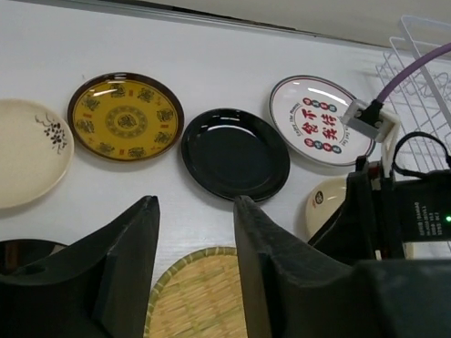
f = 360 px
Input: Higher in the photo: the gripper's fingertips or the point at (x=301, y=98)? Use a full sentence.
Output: The point at (x=301, y=98) is higher in the photo.
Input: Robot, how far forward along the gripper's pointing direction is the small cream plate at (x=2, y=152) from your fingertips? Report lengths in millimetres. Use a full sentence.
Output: Along the tool axis, the small cream plate at (x=2, y=152) sits beyond the tool tip by 186 millimetres.
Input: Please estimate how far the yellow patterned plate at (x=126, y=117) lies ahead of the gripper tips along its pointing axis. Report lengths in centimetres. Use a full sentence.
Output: The gripper's remaining advance to be level with the yellow patterned plate at (x=126, y=117) is 26.7 centimetres.
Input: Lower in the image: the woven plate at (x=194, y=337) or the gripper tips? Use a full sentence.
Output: The woven plate at (x=194, y=337) is lower in the image.
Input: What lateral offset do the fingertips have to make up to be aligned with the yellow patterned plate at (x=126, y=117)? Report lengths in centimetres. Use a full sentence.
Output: The side offset from the fingertips to the yellow patterned plate at (x=126, y=117) works out to 10.4 centimetres to the left.
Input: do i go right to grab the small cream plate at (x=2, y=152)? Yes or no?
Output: No
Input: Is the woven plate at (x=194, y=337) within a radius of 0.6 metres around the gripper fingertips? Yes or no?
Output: Yes
